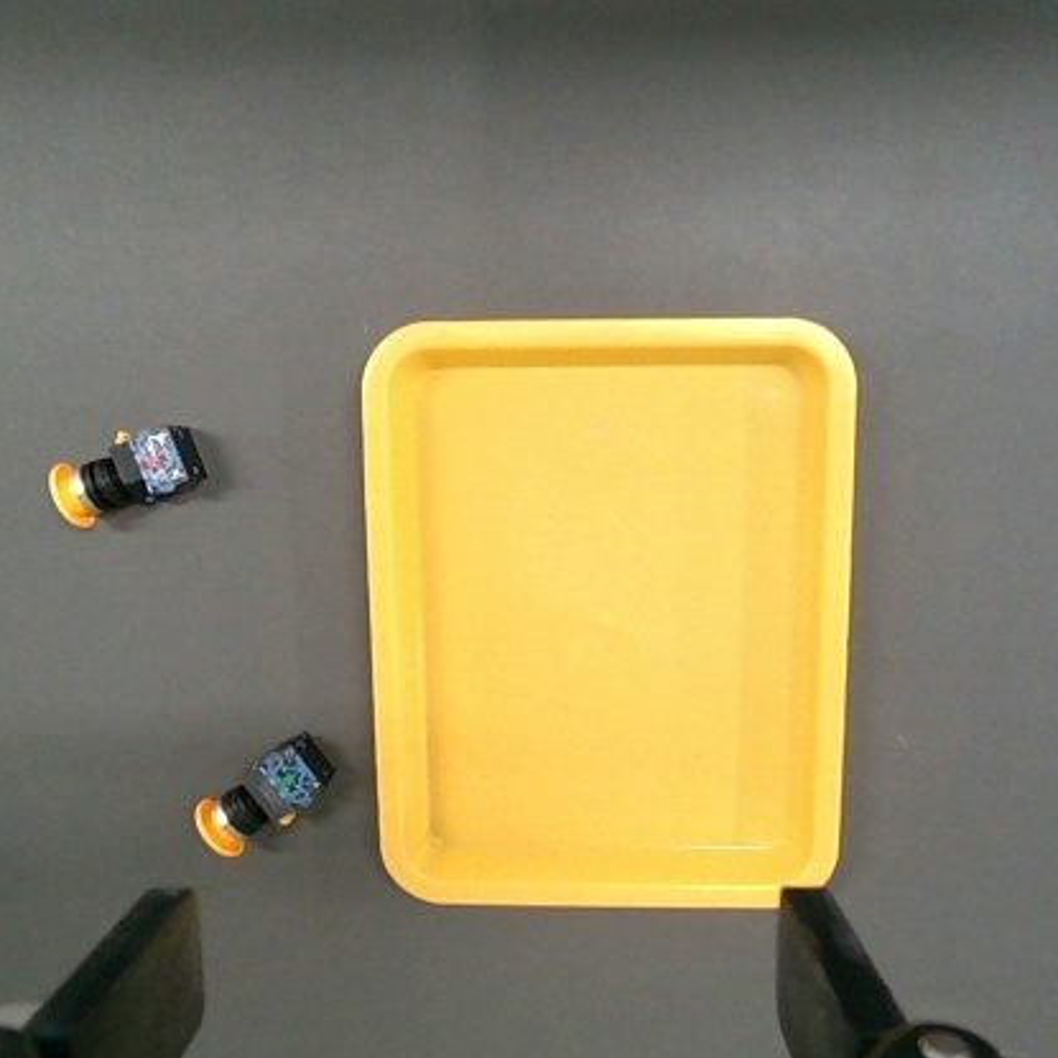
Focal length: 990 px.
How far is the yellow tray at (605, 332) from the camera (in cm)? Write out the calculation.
Physical size ≈ 33.0 cm
Opposite edges: (609, 319), (609, 906)
Apparent size = 906 - 319 = 587 px
Distance from the camera = focal length × physical size / apparent size = 990 × 33.0 / 587 = 55.7 cm
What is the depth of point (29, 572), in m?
0.588
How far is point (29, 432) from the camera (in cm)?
57.5
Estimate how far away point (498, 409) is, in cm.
55.7
